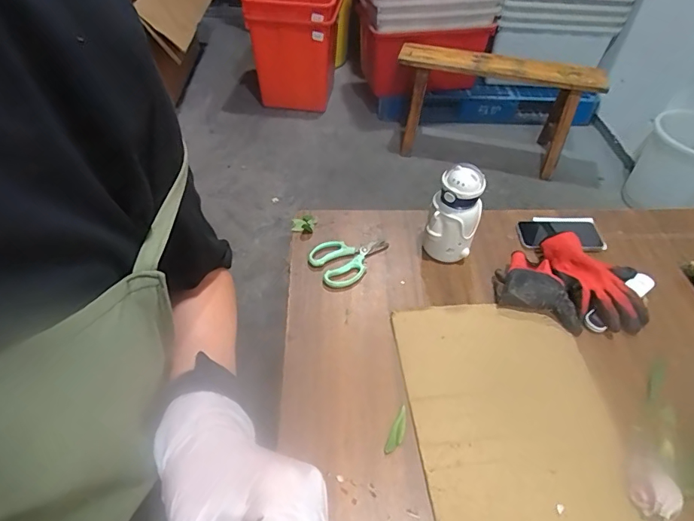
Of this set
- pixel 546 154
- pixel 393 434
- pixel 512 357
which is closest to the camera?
pixel 393 434

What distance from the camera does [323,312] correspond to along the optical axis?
0.743 meters

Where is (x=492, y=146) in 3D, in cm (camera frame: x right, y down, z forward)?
(70.6, -55.3, 213.0)

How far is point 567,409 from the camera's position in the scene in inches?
24.62

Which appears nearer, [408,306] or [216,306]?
[216,306]

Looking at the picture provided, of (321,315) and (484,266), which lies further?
(484,266)

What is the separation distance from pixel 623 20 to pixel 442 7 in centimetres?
67.9

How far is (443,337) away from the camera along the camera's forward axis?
70.3 centimetres

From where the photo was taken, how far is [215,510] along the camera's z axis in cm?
21.5

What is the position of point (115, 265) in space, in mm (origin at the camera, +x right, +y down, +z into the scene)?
(-131, 3, 250)

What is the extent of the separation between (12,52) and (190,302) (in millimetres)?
216

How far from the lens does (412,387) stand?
2.130ft

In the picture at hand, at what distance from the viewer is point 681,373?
661mm

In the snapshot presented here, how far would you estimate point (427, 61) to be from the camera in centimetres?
184.9

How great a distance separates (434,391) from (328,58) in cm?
194.9

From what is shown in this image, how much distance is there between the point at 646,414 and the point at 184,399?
64.2 cm

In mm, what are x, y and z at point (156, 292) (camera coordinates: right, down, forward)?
(-116, 20, 269)

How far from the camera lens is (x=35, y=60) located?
19.4 centimetres

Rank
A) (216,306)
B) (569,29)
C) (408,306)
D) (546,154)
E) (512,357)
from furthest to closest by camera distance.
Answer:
(546,154)
(569,29)
(408,306)
(512,357)
(216,306)

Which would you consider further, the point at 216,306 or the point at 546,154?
the point at 546,154

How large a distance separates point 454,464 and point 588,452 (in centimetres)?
17.9

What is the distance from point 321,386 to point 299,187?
1421 mm

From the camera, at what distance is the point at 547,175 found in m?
1.956
